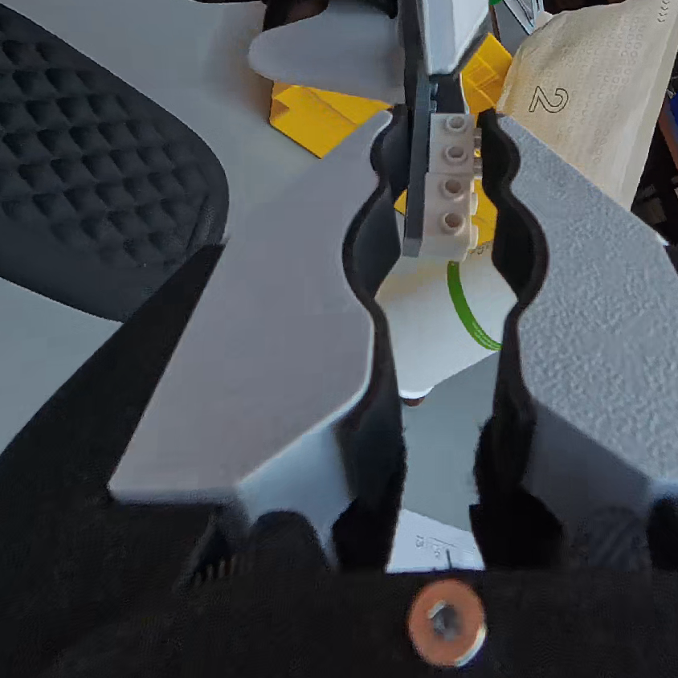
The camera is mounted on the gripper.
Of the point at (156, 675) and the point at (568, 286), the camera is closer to the point at (156, 675).
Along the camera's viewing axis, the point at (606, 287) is 8.3 centimetres out.
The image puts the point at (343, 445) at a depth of 7.5 centimetres.
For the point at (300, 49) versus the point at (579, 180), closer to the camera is the point at (579, 180).
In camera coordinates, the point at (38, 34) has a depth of 32.8 centimetres.
